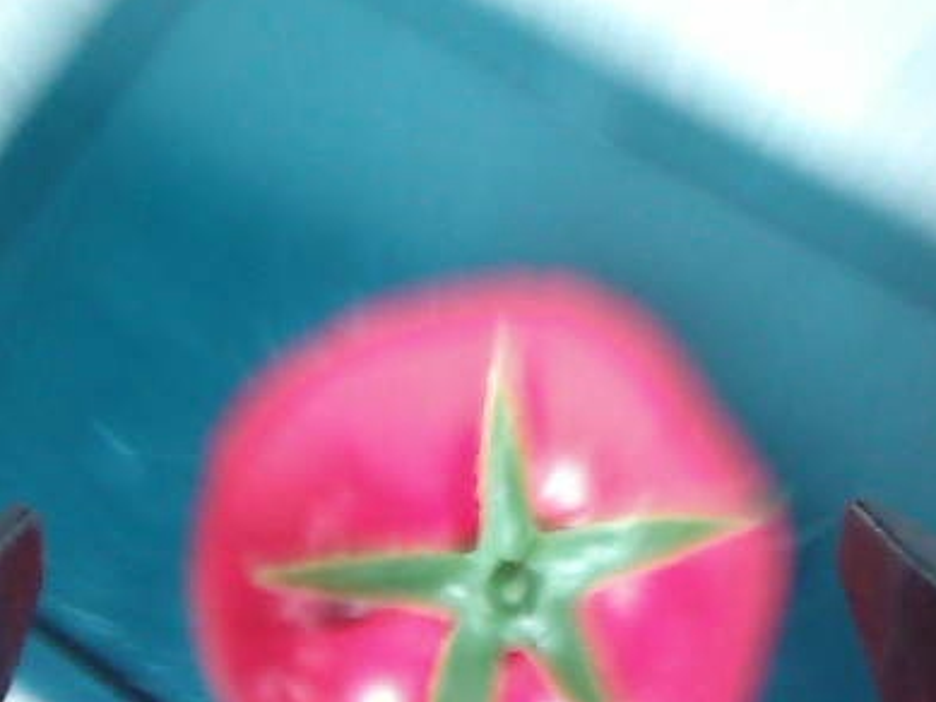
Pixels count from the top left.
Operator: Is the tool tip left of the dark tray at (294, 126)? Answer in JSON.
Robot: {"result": false}
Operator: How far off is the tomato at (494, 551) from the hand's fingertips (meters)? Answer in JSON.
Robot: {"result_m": 0.007}
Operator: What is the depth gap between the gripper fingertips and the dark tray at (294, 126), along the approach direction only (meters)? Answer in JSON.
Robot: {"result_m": 0.109}
